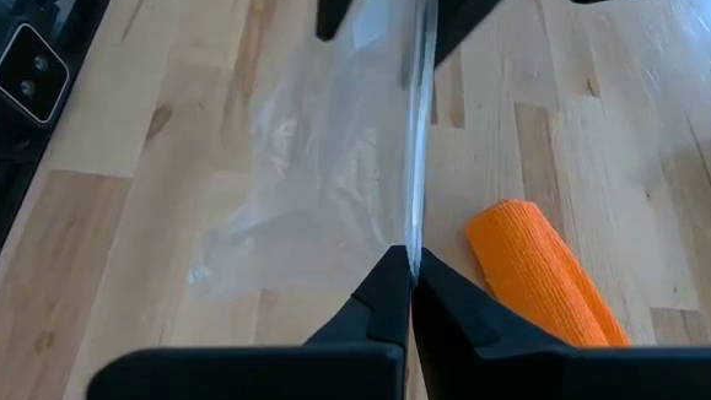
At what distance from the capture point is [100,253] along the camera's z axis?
0.748 feet

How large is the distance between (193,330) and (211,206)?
0.073 meters

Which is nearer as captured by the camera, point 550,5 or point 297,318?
point 297,318

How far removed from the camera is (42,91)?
0.233 metres

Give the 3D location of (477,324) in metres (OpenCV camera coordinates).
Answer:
(0.020, 0.020, 0.064)

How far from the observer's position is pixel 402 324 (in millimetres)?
65

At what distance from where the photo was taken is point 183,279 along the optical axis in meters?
0.229

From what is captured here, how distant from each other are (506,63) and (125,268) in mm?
322

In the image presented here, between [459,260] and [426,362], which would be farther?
[459,260]

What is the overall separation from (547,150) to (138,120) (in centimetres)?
29.7

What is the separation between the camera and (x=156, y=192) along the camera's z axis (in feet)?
0.809

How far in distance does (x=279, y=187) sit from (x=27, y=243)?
0.457 ft

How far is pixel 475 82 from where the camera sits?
32.2 centimetres

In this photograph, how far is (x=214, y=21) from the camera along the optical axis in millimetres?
303

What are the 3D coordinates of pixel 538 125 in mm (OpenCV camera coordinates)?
(149, -60, 315)

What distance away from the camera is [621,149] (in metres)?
0.320

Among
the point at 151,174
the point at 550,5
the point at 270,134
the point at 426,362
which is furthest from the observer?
the point at 550,5

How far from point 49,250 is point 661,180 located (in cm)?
43.2

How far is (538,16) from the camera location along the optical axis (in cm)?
36.6

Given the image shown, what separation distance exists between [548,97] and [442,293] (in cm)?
31.1

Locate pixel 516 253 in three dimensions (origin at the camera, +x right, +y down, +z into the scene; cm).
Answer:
(9.3, 3.1, 22.6)

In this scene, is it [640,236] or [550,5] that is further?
[550,5]

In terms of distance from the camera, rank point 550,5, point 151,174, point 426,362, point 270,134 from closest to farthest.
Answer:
point 426,362 → point 151,174 → point 270,134 → point 550,5
